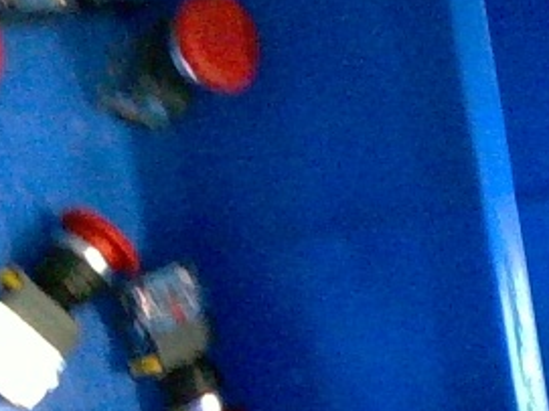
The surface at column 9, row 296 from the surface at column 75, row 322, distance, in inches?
1.1 inches
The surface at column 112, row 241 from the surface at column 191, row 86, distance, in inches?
3.0 inches
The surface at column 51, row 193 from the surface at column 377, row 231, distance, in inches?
5.7 inches
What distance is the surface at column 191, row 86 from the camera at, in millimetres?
357 millimetres
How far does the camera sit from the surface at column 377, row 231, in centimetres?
30.5 centimetres
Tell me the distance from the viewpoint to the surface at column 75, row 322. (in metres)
0.319 metres
